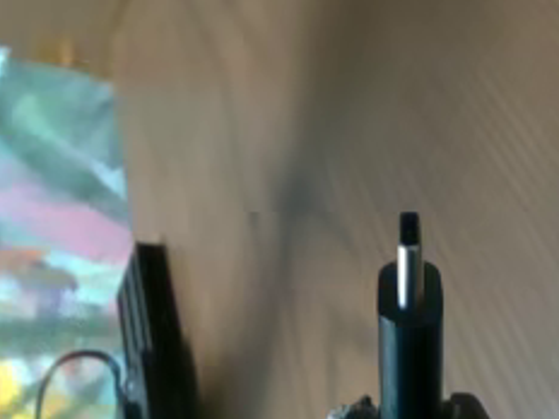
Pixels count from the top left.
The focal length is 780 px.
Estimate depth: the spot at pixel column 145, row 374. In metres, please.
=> 0.517 meters.
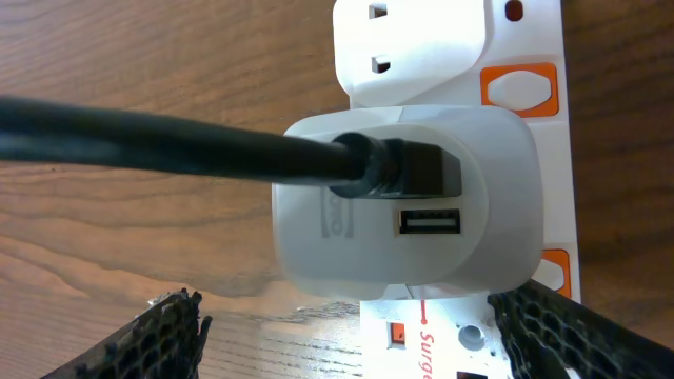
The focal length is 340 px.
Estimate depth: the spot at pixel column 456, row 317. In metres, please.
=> 0.103 meters.
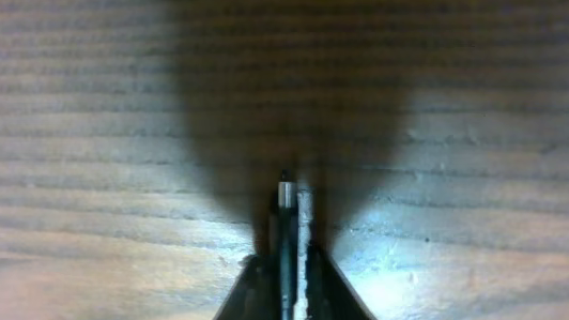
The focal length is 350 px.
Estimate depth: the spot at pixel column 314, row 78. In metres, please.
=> 0.068 meters.
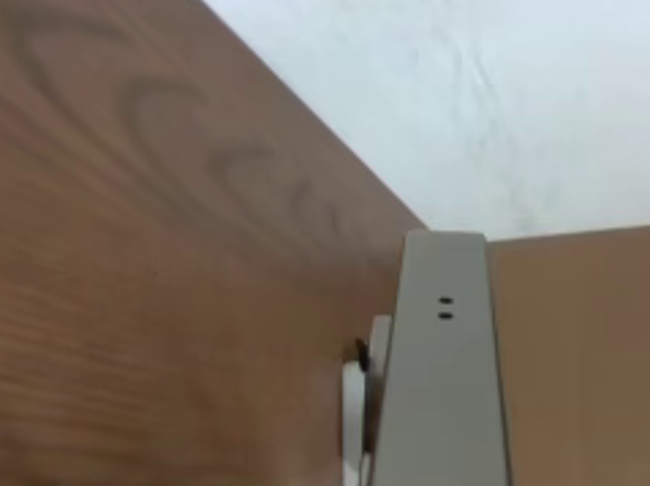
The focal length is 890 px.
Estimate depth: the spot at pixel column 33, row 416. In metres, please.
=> 0.409 meters.
